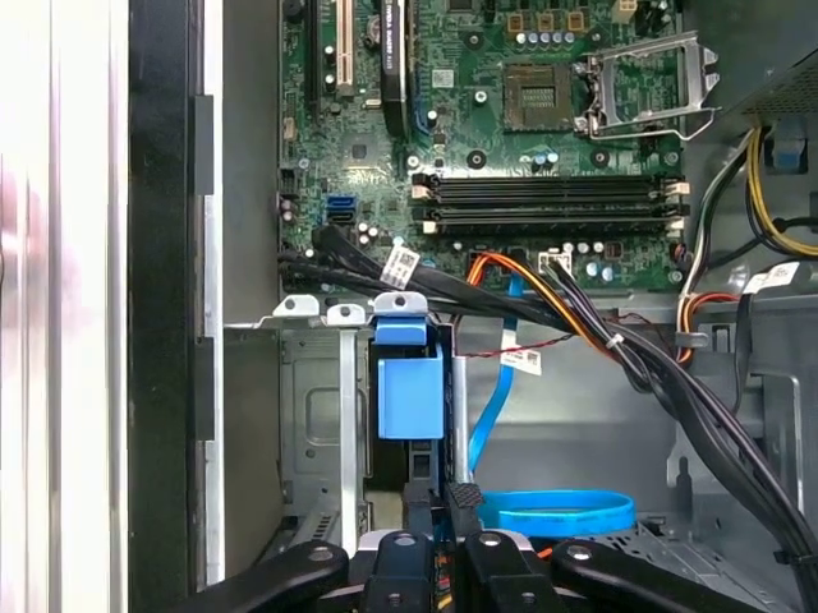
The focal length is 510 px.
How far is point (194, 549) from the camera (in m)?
0.15
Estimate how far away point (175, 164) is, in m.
0.15
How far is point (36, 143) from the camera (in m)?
0.33
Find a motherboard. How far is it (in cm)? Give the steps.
Position in the image: (439, 139)
Endpoints: (281, 145), (680, 145)
Apparent span = 680 - 281 = 399 px
Physical span: about 24.3 cm
Depth = focal length * physical span / apparent span = 510 * 24.3 / 399 = 31.1 cm
